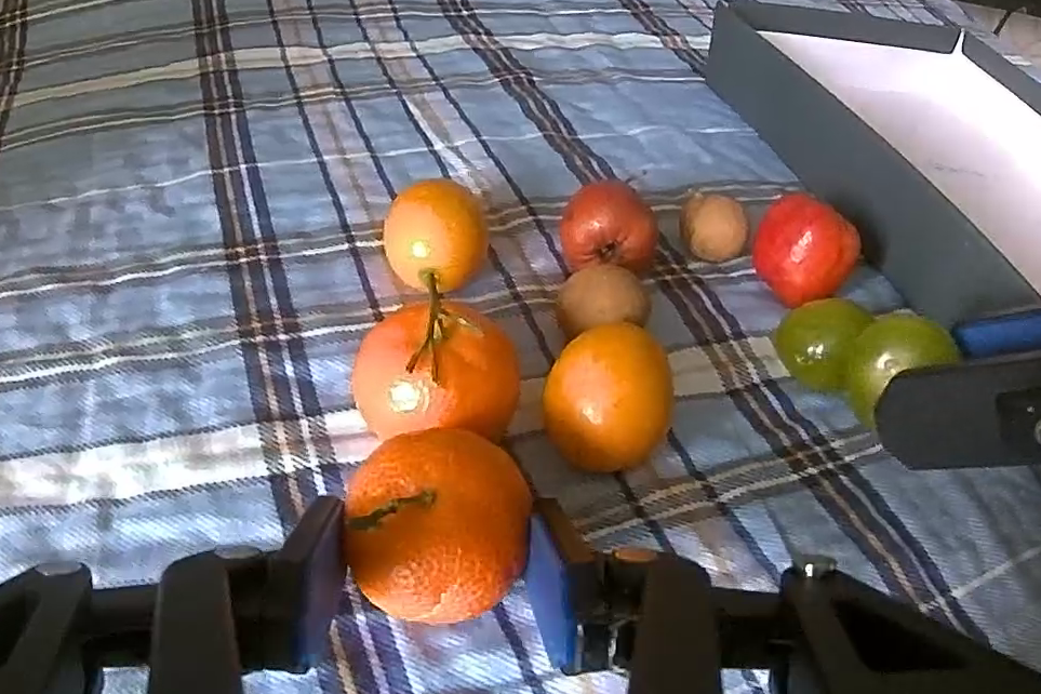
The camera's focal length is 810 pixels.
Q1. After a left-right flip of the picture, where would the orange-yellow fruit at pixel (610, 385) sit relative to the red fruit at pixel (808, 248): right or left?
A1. right

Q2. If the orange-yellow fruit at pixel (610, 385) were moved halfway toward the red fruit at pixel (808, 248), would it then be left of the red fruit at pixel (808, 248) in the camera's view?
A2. yes

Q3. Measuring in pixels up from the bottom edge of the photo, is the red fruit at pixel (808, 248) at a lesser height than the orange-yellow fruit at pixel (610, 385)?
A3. no

